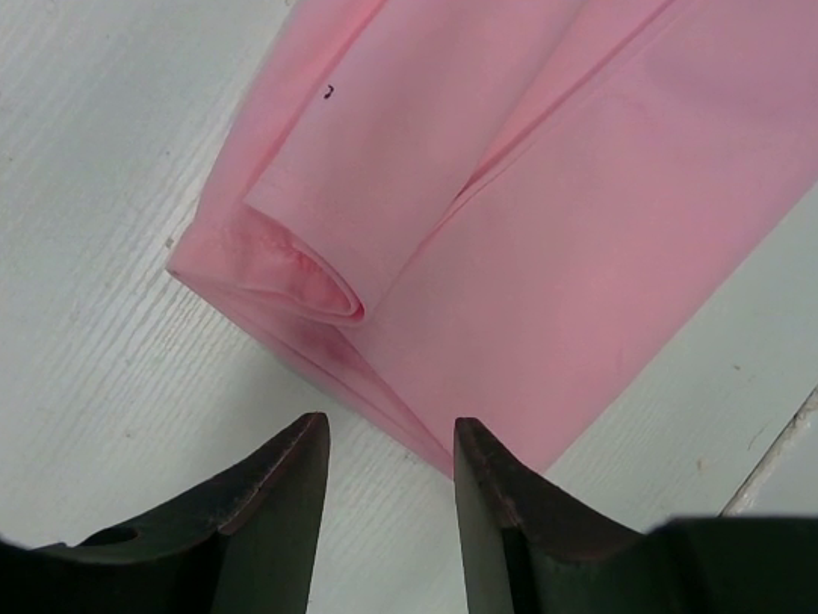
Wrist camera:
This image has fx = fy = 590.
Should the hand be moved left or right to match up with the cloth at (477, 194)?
Right
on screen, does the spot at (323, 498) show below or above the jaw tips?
Below
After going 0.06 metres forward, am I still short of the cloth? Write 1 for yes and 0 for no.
1
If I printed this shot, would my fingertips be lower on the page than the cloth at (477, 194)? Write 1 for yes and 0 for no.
1
